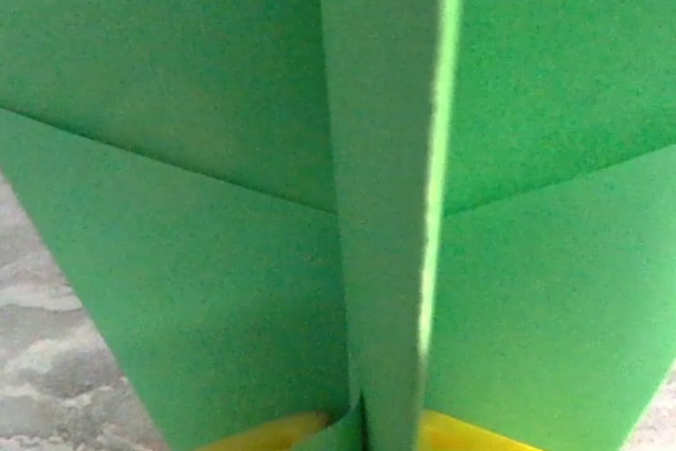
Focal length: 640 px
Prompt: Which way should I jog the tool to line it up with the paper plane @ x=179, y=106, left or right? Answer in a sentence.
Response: With the gripper as reference, the paper plane @ x=179, y=106 sits to the left.

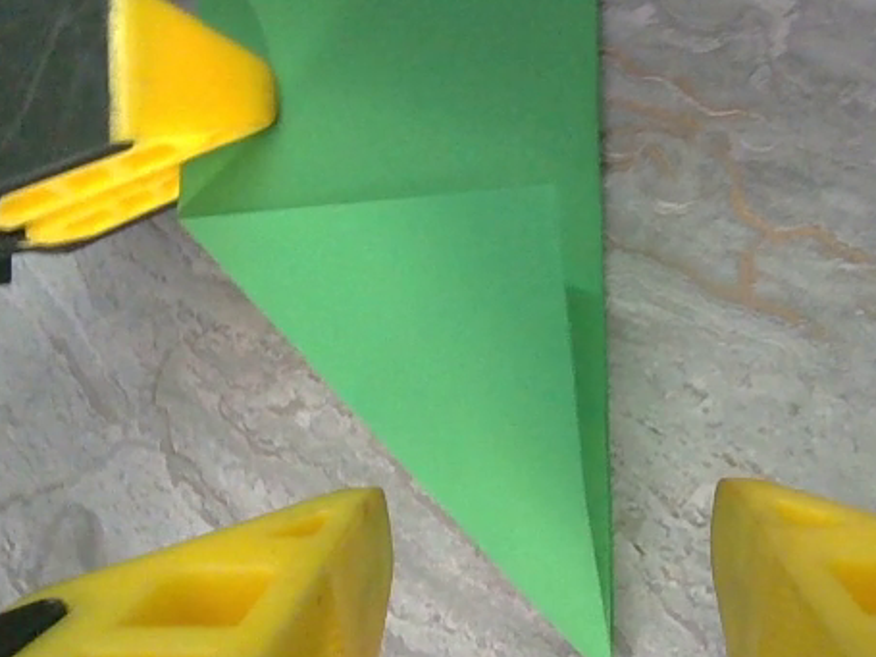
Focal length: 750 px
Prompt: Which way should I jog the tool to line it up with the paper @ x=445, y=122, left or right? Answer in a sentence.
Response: With the gripper as reference, the paper @ x=445, y=122 sits to the left.

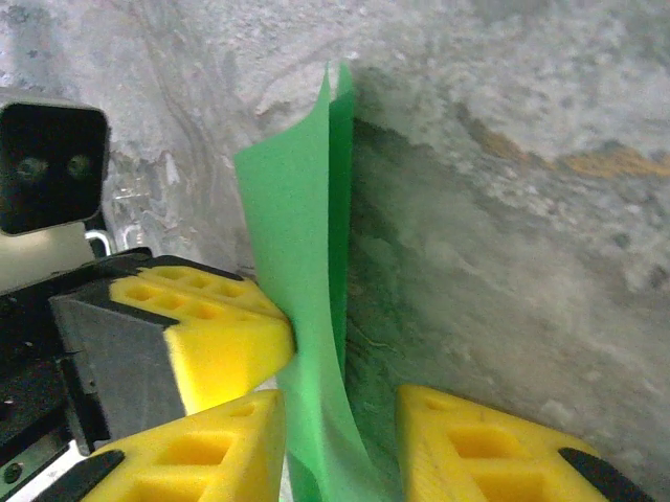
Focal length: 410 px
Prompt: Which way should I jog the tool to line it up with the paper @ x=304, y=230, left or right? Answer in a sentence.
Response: With the gripper as reference, the paper @ x=304, y=230 sits to the left.

